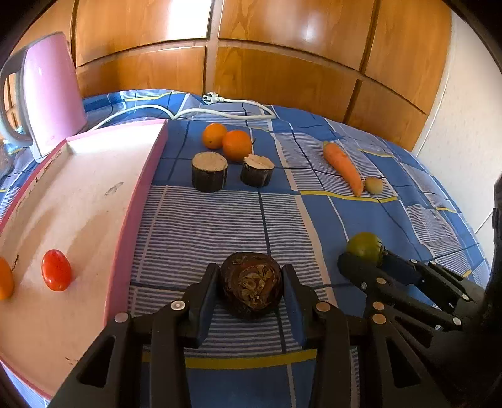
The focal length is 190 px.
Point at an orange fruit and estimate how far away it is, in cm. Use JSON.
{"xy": [237, 146], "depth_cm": 20.6}
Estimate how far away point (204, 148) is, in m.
0.233
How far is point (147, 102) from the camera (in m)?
0.339
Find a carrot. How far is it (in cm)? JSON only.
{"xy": [335, 156], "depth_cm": 24.6}
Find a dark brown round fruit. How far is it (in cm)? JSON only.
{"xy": [250, 279], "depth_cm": 10.4}
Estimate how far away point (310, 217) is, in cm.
17.6
